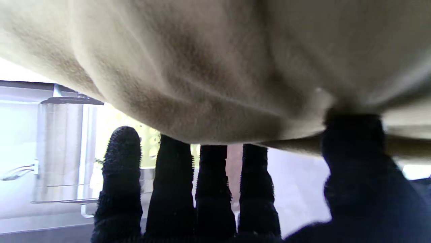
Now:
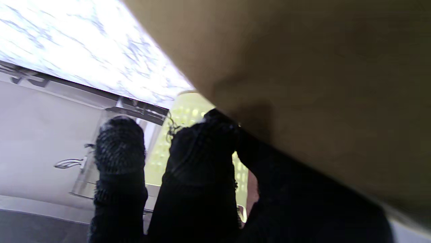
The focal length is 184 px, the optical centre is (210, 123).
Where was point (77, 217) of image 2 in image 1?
[49, 224]
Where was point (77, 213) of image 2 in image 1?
[47, 219]
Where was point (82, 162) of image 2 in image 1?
[34, 167]
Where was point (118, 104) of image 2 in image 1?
[55, 94]
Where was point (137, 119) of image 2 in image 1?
[84, 106]
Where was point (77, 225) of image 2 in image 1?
[53, 232]
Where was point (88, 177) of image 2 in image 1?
[47, 181]
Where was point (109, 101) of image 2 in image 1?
[43, 92]
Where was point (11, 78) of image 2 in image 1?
out of view
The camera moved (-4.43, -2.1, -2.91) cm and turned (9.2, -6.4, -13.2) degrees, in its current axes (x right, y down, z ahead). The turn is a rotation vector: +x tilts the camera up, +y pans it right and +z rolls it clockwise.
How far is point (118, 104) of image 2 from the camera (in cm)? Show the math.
In image 1: (55, 94)
Lens distortion: small
With the camera's turn undone = (55, 94) rotated by (-9.2, 6.4, 13.2) degrees = (96, 96)
Parallax in x = 96 - 118 = -22 px
Pixels from centre = 96 - 210 = -114 px
Depth = (focal length × move right - pixels from centre × move ahead) / parallax = (184 × (-4.43) - (-114) × (-2.91)) / (-22) = (-815.12 - 331.74) / (-22) = -1146.86 / (-22) = 52.1 cm
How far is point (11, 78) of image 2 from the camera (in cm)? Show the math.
In image 1: out of view, so can't triangulate
Depth by eye ≈ 43.7 cm
